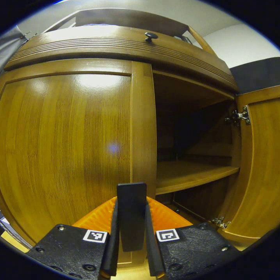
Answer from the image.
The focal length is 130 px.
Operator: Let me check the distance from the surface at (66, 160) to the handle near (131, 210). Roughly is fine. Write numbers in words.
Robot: nine centimetres
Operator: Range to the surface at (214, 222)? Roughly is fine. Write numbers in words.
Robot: twenty-six centimetres
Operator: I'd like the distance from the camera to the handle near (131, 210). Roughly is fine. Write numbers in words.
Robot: eleven centimetres
